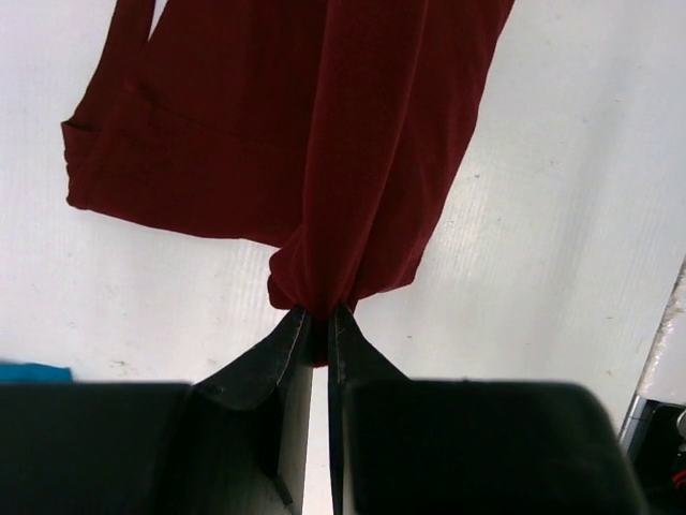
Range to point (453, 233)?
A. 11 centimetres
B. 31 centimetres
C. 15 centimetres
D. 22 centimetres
B

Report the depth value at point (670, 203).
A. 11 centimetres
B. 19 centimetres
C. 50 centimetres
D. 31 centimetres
D

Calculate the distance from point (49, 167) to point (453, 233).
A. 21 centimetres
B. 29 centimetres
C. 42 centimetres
B

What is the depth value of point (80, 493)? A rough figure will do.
3 centimetres

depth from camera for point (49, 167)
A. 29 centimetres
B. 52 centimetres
A

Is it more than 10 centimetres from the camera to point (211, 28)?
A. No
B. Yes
B

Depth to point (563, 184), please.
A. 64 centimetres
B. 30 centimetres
B

